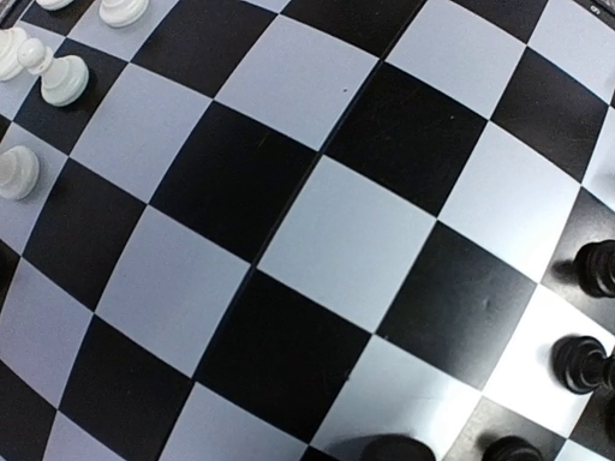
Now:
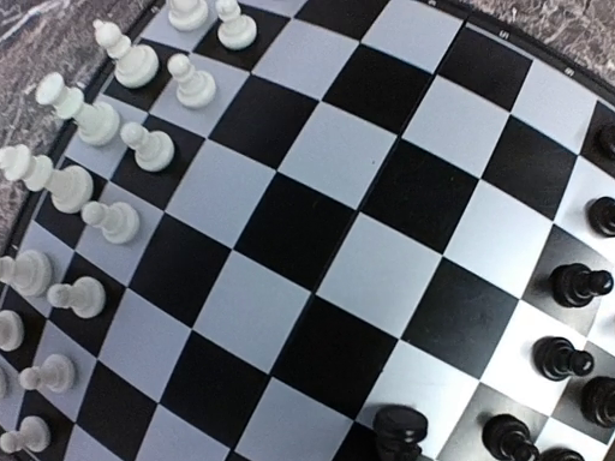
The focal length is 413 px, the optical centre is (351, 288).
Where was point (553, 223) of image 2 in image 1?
[580, 187]
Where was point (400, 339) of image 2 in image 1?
[374, 334]
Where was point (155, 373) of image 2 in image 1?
[52, 371]
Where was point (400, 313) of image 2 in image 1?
[376, 298]
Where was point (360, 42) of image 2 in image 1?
out of view
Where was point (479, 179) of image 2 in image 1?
[488, 120]
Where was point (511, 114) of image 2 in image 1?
[528, 46]
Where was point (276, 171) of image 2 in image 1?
[213, 99]
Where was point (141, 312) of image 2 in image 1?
[36, 289]
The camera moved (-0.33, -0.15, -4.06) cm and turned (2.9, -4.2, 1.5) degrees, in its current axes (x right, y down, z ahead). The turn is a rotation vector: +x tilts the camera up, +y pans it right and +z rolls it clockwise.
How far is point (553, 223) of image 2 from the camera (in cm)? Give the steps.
Match in image 1: (580, 187)
Lens distortion: too large to triangulate
Estimated depth ≈ 13.7 cm
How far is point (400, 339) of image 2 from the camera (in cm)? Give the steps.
Match in image 1: (374, 334)
Lens distortion: small
Without the rotation = (374, 334) rotated by (-2.9, 4.2, -1.5) degrees = (406, 355)
Parallax in y = 355 − 339 = 16 px
Pixels from centre = 355 − 288 = 67 px
Depth = (focal length × move down − pixels from centre × move ahead) / parallax = (413 × (-0.15) − 67 × (-4.06)) / 16 = (-61.95 − (-272.02)) / 16 = 210.07 / 16 = 13.1 cm
